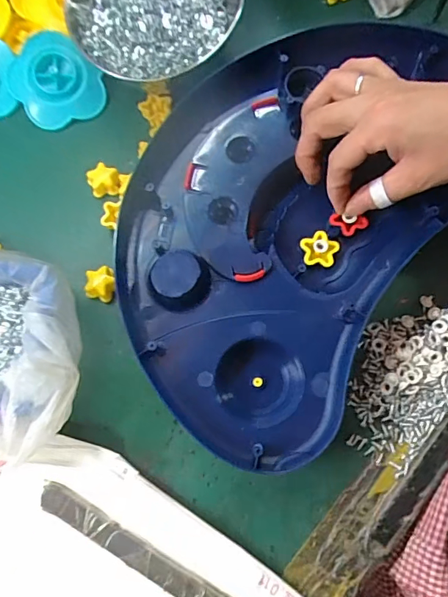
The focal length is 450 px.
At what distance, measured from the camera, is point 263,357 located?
12.16 inches

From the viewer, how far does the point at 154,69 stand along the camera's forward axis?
0.335 metres

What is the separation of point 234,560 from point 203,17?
1.280 ft

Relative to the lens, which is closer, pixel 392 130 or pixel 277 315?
pixel 392 130

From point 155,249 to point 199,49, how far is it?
15.6 cm

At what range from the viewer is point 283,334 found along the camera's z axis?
0.299 m

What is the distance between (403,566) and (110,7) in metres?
0.453

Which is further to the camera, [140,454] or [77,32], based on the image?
[77,32]

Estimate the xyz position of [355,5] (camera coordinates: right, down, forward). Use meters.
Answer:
(0.116, -0.257, 0.405)

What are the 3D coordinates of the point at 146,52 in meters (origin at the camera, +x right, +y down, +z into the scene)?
(-0.057, -0.181, 0.341)

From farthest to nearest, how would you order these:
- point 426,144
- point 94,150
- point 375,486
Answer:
point 94,150
point 375,486
point 426,144

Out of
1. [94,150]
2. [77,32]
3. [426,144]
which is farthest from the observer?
[94,150]

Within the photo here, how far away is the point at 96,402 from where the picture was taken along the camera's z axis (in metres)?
0.326

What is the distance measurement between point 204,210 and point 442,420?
223 mm

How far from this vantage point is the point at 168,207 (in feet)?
1.069

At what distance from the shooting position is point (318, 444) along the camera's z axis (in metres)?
0.275

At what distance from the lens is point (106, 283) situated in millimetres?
332

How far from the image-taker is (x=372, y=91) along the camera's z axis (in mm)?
289

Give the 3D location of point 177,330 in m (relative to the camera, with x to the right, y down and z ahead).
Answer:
(-0.031, 0.022, 0.302)

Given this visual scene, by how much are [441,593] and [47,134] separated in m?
0.441

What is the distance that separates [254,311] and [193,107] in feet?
0.529

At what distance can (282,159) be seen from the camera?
0.333 m
